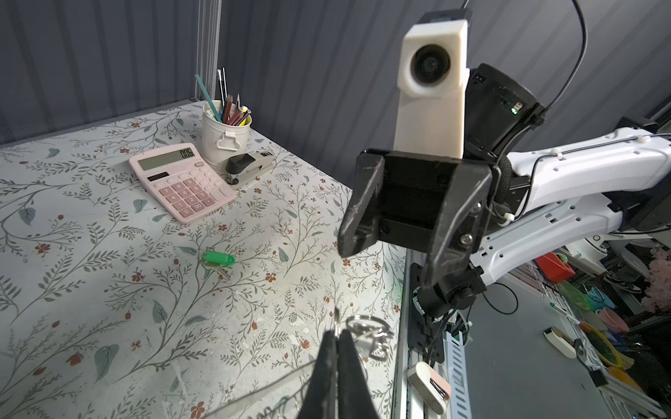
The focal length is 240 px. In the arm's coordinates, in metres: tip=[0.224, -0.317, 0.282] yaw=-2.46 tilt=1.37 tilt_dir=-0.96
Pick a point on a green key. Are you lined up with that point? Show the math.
Green key: pixel (217, 258)
Where the gripper would land if it went straight down: below the image
Offset right in the image: about -0.105 m
Offset up in the image: about 0.212 m
Image right, in the arm's axes = (cos(yaw), sin(yaw)) = (cos(-2.46), sin(-2.46)) = (-0.777, -0.630)
Image up, in the arm's axes = (-sin(yaw), cos(yaw)) = (0.630, -0.777)
Move = offset right * image right + offset up * image up = -0.105 * (-0.777, -0.630) + 0.212 * (0.630, -0.777) = (0.215, -0.099) m
Target = tip + move = (0.224, -0.317) + (0.215, -0.099) = (0.439, -0.416) m
Length of the move = sqrt(0.215^2 + (-0.099)^2) = 0.237 m
Lined up (within 0.02 m)? 0.237 >= 0.02, so no
